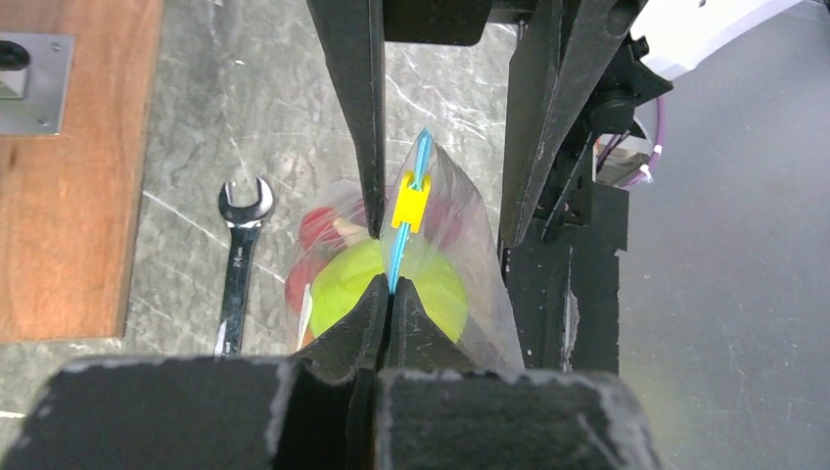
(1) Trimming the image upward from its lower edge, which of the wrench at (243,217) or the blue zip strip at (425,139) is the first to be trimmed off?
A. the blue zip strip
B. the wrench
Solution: B
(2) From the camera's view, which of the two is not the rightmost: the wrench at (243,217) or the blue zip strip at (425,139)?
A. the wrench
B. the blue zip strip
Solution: A
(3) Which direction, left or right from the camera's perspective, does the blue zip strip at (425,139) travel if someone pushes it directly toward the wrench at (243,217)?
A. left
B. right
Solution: A
